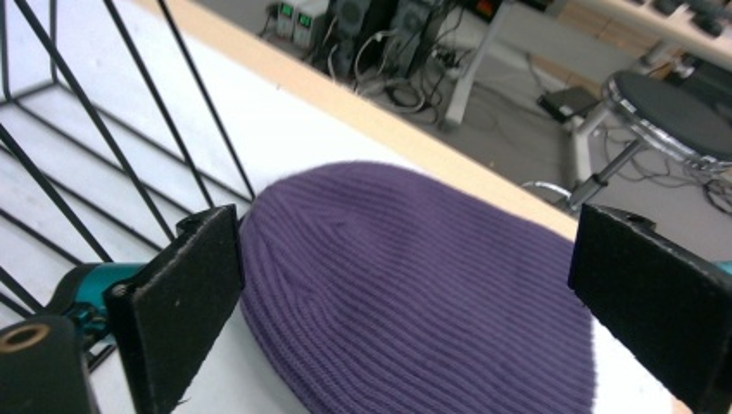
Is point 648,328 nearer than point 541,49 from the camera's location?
Yes

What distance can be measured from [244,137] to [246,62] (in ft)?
0.437

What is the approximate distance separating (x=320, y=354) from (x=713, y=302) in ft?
0.553

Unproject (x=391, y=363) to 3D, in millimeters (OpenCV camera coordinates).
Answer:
(14, 85, 204)

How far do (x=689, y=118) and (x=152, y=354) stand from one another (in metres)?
1.082

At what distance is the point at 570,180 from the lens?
155.4 centimetres

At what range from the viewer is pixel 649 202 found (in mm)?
1636

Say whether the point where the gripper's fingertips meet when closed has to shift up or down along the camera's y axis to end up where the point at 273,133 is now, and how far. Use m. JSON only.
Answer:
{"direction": "up", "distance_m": 0.071}

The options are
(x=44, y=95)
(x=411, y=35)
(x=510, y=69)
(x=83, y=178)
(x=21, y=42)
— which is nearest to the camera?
(x=83, y=178)

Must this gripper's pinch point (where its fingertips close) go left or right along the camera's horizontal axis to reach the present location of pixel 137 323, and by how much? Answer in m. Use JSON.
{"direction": "left", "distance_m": 0.044}

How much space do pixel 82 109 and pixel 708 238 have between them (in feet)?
6.980

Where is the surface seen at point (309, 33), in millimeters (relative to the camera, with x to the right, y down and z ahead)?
(-238, -738, 1584)

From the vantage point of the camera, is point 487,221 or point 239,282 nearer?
point 239,282

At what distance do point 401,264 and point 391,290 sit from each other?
0.023 metres

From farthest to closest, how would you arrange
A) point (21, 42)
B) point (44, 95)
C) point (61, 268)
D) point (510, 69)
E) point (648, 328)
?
point (510, 69) > point (21, 42) > point (44, 95) > point (61, 268) > point (648, 328)

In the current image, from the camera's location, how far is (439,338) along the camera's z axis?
22.0 centimetres

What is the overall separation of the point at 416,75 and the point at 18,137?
168.6cm

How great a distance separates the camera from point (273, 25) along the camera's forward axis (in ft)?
5.533

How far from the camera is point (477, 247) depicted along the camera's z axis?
0.916 feet

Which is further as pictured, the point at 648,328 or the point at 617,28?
the point at 617,28

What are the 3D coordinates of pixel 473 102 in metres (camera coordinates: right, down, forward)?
(0.508, -0.495, 1.761)

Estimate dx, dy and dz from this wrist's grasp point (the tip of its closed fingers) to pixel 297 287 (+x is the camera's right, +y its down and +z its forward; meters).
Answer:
(-0.048, 0.037, 0.102)

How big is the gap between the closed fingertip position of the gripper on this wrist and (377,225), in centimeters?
15.2

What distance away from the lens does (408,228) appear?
26.7cm

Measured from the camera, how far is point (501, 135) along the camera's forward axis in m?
1.647

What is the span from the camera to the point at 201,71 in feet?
1.131

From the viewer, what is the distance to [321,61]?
1551 millimetres
